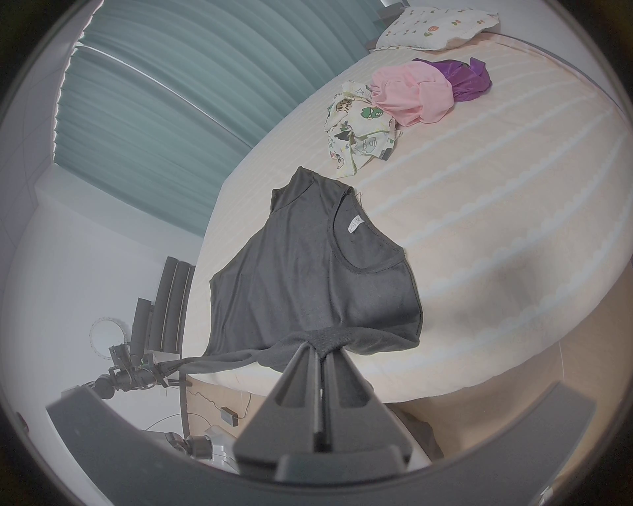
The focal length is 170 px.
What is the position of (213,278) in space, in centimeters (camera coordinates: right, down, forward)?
(-38.1, 9.7, 57.7)

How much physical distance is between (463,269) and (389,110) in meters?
0.344

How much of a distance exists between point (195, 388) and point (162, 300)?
42.73 inches

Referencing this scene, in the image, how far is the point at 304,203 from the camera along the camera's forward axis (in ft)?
1.330

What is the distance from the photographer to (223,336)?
16.80 inches

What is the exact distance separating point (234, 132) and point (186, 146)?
0.558 meters

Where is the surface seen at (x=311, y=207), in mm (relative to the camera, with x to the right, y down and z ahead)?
(-10, -103, 382)

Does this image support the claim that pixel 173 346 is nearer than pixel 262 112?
No

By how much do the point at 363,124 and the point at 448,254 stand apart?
296mm

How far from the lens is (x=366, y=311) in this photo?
0.223m

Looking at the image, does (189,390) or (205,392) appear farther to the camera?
(189,390)

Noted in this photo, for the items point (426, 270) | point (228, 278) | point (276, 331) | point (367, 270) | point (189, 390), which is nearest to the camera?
point (426, 270)

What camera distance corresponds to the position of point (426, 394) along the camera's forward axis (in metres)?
0.145

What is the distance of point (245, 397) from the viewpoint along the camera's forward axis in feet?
2.812

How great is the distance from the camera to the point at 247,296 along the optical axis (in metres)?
0.415

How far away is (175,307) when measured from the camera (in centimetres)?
164.8

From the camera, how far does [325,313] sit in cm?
26.1

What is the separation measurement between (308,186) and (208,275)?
605mm

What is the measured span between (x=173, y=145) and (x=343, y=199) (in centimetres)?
202.6

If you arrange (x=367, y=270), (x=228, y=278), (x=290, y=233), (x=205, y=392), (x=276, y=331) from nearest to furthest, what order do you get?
(x=367, y=270) < (x=276, y=331) < (x=290, y=233) < (x=228, y=278) < (x=205, y=392)

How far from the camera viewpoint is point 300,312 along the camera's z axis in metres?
0.292

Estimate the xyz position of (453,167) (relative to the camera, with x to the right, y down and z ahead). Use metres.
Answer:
(0.220, -0.137, 0.211)

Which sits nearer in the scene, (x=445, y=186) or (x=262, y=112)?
(x=445, y=186)
